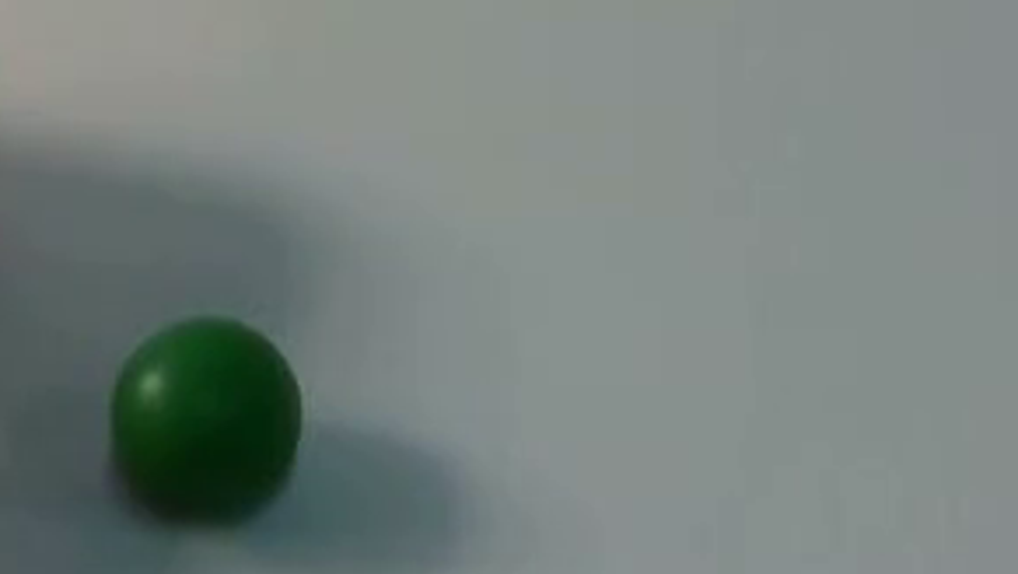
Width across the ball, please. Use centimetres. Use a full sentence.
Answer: A grasp on the ball requires a jaw opening of about 4.3 cm.
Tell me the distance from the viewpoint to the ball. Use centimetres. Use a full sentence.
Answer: The z-distance from the camera to the ball is 47.1 cm.
